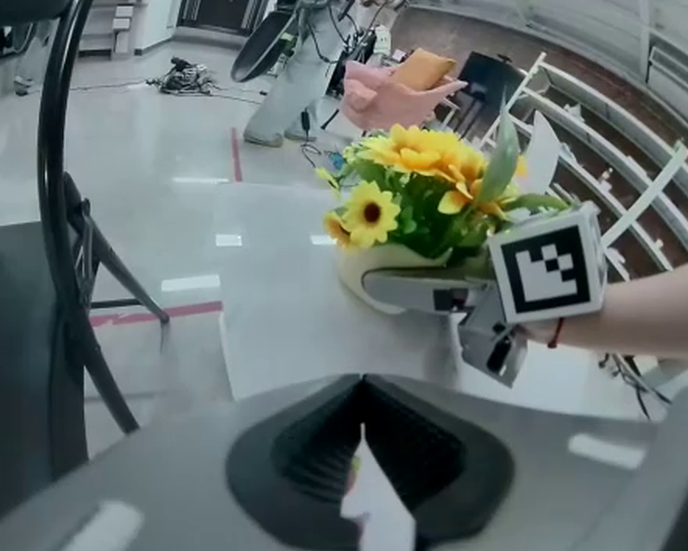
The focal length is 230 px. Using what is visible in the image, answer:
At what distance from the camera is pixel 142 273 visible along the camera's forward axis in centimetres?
56.8

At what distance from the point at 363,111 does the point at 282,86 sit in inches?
21.84

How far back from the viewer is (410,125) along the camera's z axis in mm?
1456

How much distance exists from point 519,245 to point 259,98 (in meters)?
2.43

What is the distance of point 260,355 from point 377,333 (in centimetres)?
11.3

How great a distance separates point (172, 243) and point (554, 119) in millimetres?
4119

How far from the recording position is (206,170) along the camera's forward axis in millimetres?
925

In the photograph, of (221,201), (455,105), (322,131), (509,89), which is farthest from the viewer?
(455,105)

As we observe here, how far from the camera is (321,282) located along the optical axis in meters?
0.24

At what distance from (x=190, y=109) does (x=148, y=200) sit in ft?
3.36

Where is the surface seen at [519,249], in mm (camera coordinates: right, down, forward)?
(107, -14, 122)

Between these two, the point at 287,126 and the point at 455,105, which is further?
the point at 455,105

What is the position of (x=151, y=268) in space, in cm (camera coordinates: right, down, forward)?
(-56.4, -1.2, 58.7)

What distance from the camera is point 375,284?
205mm

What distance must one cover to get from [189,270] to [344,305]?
61.4cm

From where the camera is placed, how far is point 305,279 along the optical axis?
23.9 cm

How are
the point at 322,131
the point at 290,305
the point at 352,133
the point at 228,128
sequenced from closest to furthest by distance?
the point at 290,305 → the point at 228,128 → the point at 322,131 → the point at 352,133

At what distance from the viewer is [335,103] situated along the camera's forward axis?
249.9 cm

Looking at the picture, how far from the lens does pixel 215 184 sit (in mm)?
895

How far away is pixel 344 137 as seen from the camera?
1.82 m

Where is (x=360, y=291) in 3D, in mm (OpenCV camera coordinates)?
(16, 17, 236)

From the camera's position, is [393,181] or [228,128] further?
[228,128]

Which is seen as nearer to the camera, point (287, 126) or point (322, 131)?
point (287, 126)
